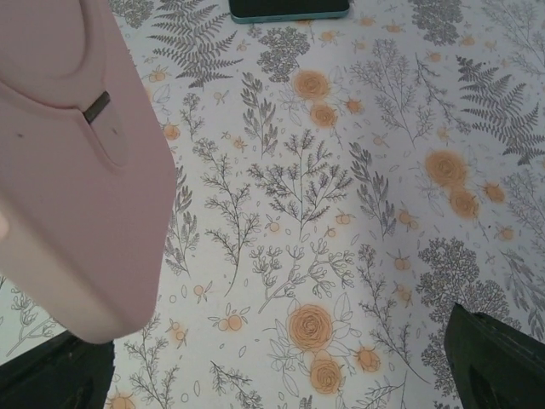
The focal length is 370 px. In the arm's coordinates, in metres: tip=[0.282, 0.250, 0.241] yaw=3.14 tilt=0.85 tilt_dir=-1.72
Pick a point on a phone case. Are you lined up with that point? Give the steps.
Phone case: at (45, 166)
Spot straight below the gripper: (248, 354)
Error right in the picture ≈ -0.048 m
Error up in the picture ≈ 0.025 m
Picture right, in the arm's axes = (cos(yaw), sin(yaw)) = (cos(3.14), sin(3.14)) = (-1.000, 0.002)
Picture up, in the arm's axes = (-sin(yaw), cos(yaw)) = (-0.002, -1.000)
Move = error right * picture right + error up * picture up = -0.048 * (-1.000, 0.002) + 0.025 * (-0.002, -1.000) = (0.048, -0.025) m
Target = tip + move = (0.282, 0.250) + (0.048, -0.025) = (0.330, 0.225) m
Distance to move = sqrt(0.048^2 + (-0.025)^2) = 0.054 m
Lined up (within 0.02 m)? 0.054 >= 0.02, so no
